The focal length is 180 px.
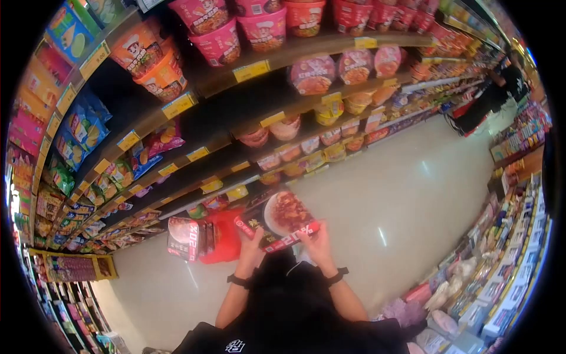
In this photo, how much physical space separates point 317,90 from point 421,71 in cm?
67.4

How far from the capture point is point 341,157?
141.4 centimetres

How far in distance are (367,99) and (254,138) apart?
23.17 inches

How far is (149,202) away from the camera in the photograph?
89.4cm

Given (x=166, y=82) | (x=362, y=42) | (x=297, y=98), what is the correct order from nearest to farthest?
(x=166, y=82) < (x=362, y=42) < (x=297, y=98)

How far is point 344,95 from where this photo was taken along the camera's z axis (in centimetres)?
71.2

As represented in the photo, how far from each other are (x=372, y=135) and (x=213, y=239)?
1350 millimetres

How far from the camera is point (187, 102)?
0.38 metres

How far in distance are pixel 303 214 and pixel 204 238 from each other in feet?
1.68

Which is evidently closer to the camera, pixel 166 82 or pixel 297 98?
pixel 166 82

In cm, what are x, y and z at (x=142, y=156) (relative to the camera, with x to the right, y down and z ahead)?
(-55.4, -6.6, 56.3)

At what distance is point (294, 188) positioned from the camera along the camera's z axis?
4.899 ft

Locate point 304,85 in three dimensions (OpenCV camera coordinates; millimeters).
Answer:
(80, -306, 574)

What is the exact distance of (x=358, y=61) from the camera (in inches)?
20.67

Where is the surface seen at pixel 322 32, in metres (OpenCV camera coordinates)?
(0.111, -0.377, 0.365)

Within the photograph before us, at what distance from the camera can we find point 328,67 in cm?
52.3

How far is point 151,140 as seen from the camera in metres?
0.56

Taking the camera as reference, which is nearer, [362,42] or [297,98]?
[362,42]

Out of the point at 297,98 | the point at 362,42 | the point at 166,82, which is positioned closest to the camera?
the point at 166,82

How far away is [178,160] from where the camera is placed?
2.049 ft

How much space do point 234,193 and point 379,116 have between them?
1165mm

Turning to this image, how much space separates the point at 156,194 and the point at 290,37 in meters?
1.05
